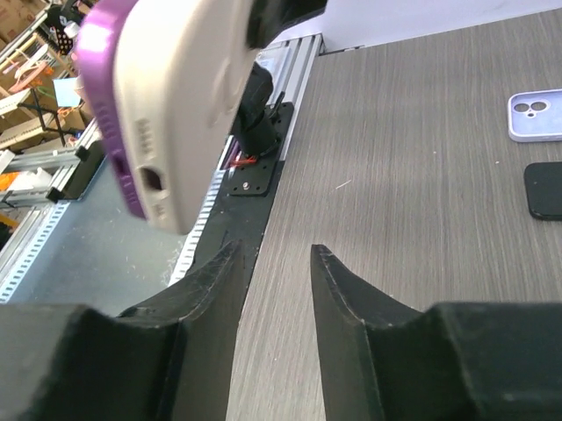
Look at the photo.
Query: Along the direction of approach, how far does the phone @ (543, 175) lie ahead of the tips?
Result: In the gripper's forward direction, the gap from the tips to the phone @ (543, 175) measures 18.5 centimeters.
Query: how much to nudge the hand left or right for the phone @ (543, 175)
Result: In the left-right direction, the phone @ (543, 175) is displaced from the claw by 28.5 centimeters to the right.
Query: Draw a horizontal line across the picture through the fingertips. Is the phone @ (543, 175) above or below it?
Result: In the picture, the phone @ (543, 175) is above the fingertips.
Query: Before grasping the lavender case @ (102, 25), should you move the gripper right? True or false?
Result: False.
